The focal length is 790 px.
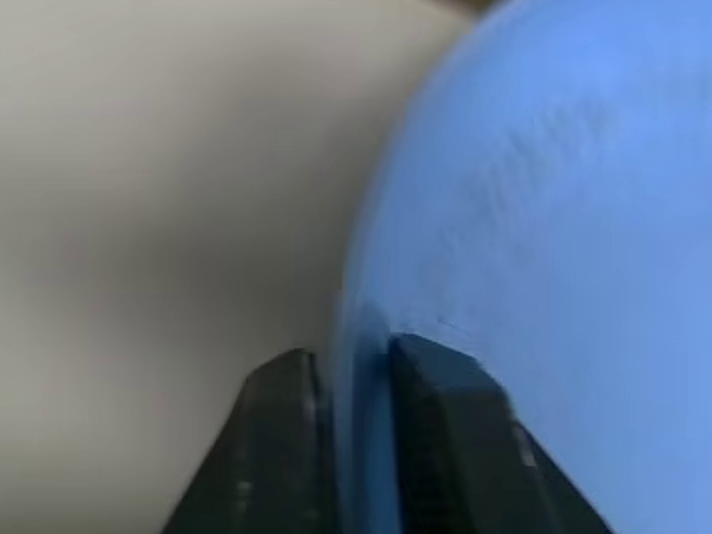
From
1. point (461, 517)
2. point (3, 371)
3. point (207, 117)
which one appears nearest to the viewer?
point (461, 517)

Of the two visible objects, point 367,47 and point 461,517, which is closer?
point 461,517

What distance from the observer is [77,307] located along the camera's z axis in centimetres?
11.6

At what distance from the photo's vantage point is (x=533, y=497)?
2.67 inches

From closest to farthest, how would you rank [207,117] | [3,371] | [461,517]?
[461,517]
[3,371]
[207,117]

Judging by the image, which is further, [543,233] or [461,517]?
[543,233]

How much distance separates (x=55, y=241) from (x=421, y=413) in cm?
7.0

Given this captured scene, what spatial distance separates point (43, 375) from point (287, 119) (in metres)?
0.060

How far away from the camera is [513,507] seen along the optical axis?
0.067m

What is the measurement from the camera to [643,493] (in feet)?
0.378

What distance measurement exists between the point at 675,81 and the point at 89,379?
112 millimetres

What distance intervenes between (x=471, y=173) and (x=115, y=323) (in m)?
0.059

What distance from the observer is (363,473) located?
0.292 feet

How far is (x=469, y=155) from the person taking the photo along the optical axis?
0.125 meters

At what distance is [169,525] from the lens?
6.4 centimetres

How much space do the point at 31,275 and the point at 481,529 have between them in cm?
8.1

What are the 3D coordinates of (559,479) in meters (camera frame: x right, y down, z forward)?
(0.018, 0.019, 0.071)

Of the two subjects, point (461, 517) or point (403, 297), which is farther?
point (403, 297)

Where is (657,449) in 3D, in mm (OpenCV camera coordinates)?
(44, 27, 119)

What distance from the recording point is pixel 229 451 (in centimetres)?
7.1

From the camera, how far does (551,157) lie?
0.440ft

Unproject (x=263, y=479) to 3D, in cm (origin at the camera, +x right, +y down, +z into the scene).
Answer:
(-0.8, 1.9, 6.8)
